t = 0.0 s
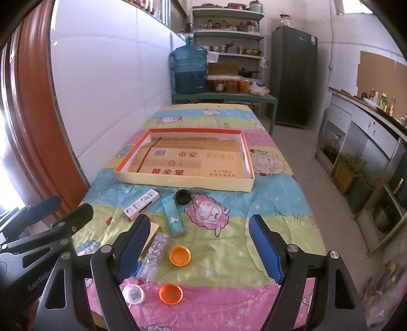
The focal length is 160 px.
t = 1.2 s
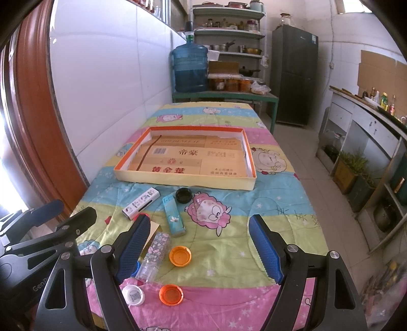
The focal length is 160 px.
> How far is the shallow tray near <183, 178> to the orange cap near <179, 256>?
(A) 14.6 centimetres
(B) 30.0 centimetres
(A)
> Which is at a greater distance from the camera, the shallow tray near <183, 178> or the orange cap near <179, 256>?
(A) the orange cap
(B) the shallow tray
(B)
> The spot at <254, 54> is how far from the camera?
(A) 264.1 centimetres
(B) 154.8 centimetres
(B)
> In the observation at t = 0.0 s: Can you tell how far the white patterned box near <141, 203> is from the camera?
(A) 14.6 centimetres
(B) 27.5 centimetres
(B)
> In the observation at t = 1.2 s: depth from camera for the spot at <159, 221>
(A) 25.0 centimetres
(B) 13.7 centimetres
(A)
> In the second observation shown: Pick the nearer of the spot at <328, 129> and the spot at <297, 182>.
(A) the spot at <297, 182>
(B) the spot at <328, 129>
(A)
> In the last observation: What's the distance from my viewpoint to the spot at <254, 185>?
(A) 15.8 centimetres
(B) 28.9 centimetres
(B)
